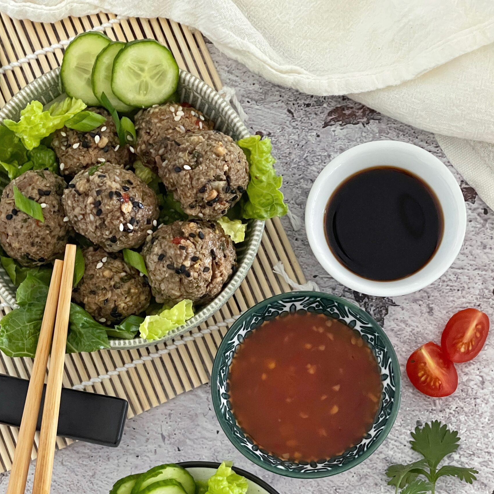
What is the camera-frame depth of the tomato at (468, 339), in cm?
64.0
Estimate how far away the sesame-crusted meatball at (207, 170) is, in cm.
59.8
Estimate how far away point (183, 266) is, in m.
0.58
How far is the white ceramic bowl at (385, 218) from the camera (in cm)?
61.5
